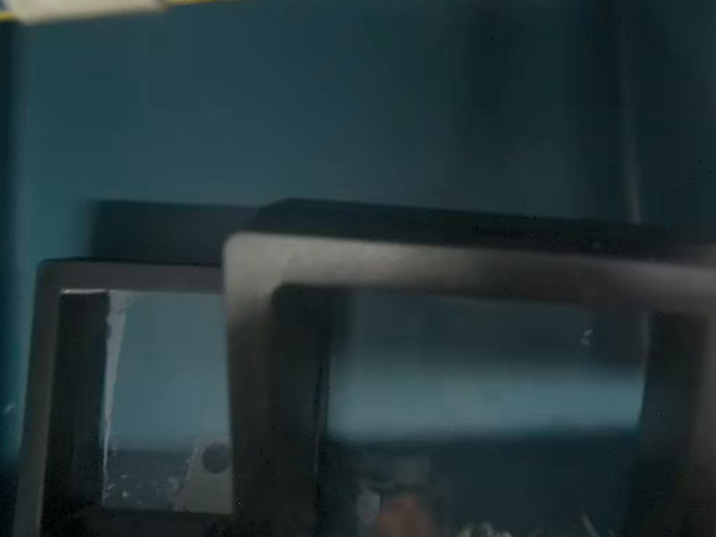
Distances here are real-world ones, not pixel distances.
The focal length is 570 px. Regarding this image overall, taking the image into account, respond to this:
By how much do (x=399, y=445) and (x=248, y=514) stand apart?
8.0cm

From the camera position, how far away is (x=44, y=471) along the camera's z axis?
16.3 centimetres

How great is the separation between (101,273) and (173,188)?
0.106 feet

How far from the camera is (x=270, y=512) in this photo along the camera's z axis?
0.287 feet

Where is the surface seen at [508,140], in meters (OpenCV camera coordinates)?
(0.045, -0.035, 0.161)

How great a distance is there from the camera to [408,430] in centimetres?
16.2

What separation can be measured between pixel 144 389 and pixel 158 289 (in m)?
0.037

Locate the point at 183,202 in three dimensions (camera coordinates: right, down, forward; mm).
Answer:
(-49, -19, 180)

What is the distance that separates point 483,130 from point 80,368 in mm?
128

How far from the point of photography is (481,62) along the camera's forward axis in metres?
0.163

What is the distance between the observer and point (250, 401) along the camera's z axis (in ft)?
0.272

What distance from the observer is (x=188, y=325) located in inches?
7.14

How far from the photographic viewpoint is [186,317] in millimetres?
182

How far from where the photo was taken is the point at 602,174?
155 millimetres

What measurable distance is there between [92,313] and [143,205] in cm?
3.1

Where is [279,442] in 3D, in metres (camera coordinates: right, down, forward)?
(-0.010, 0.022, 0.085)

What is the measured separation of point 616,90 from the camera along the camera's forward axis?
0.153m

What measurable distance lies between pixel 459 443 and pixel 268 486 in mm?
85
